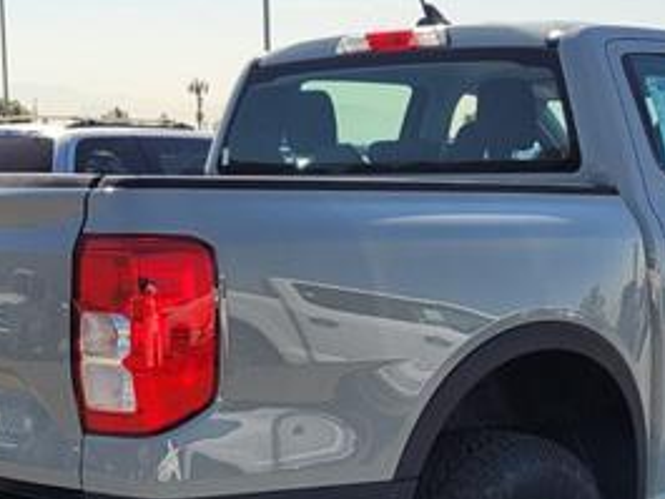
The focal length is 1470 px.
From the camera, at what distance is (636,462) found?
4044 mm

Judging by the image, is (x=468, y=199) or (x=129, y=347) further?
(x=468, y=199)

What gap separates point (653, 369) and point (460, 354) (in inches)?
33.2

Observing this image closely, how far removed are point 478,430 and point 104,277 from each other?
1.22 metres

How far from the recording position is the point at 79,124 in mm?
10085

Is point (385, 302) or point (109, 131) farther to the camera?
point (109, 131)

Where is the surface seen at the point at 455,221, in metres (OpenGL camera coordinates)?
(0.29, 0.07, -3.52)

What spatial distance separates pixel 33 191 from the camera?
3.14 meters

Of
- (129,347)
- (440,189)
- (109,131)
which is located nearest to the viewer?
(129,347)

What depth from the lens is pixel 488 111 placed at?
4.50 meters

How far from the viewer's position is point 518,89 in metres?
4.44

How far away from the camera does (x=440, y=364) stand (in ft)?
11.2

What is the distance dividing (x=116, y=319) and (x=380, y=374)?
0.63m

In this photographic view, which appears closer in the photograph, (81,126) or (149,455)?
(149,455)

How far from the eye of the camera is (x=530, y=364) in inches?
155

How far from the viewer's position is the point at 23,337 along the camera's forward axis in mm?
3096

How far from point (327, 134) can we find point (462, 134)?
56cm

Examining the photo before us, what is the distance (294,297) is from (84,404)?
0.49 metres

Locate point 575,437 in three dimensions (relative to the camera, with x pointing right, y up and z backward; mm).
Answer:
(700, -540, -4183)

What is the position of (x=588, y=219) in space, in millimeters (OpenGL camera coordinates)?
(676, 79, -3887)

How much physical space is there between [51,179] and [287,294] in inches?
22.6

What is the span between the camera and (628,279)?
3954 mm

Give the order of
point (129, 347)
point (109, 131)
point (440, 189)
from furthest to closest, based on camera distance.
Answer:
1. point (109, 131)
2. point (440, 189)
3. point (129, 347)
